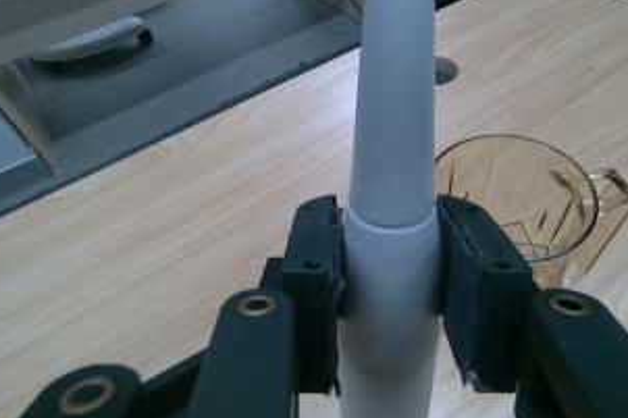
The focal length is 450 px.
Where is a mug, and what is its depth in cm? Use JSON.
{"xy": [560, 206], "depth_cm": 23.3}
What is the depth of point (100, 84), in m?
1.598
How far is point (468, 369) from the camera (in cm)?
8.1
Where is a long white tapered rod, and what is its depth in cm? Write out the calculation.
Position in the image: (387, 329)
Opposite edges: (347, 206), (432, 209)
Size in pixels = sqrt((432 - 347)**2 + (209 - 206)**2) = 85 px
Real size ~ 1.7 cm
Distance from the camera = focal length * real size / size in pixels = 450 * 1.7 / 85 = 9.0 cm
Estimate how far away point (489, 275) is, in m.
0.074
